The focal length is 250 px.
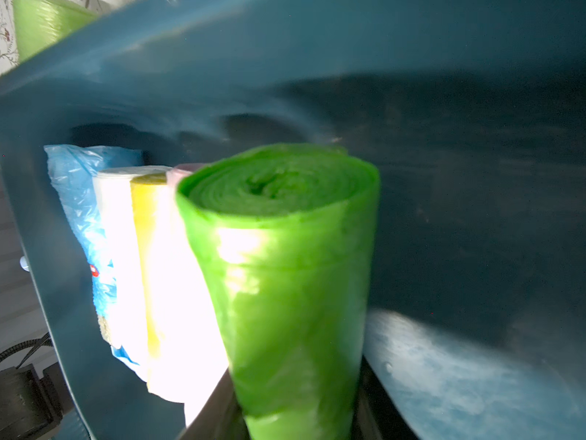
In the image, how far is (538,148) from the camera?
6.9 centimetres

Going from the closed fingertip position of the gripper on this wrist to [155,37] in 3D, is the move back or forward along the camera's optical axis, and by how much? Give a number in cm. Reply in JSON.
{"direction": "back", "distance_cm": 4.2}

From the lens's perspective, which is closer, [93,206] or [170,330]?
[170,330]

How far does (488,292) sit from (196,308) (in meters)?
0.122

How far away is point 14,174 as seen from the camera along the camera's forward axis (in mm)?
161

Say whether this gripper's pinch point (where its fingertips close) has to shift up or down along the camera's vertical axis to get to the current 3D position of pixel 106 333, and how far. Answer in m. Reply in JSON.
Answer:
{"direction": "down", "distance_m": 0.036}

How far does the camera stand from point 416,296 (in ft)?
0.336

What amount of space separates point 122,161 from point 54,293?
0.106m

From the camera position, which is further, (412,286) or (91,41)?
(412,286)

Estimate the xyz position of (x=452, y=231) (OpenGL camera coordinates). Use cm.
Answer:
(5.9, -0.4, -8.8)

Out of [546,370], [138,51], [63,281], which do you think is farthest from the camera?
[63,281]

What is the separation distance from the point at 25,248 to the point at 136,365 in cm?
10.4

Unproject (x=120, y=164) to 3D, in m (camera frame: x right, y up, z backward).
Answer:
(-0.119, 0.035, -0.175)

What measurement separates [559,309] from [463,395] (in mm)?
51

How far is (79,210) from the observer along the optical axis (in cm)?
16.9

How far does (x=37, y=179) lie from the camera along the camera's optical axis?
0.169 m

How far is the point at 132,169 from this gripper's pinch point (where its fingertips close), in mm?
147

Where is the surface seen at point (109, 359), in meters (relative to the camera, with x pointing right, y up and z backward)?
(-0.161, -0.114, -0.225)

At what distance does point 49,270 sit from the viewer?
18.5cm

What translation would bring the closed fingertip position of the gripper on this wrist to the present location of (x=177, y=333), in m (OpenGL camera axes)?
(-0.065, -0.006, -0.037)

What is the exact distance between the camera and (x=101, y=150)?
0.167 meters

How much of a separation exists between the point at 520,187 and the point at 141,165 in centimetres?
21.9

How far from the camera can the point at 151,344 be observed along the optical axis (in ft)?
0.492

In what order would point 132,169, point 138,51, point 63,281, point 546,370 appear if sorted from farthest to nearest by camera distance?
point 63,281 > point 132,169 > point 546,370 > point 138,51

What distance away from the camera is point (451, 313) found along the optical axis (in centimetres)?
9.6

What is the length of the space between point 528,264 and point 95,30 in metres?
0.138

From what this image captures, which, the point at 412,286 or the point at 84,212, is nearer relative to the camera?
the point at 412,286
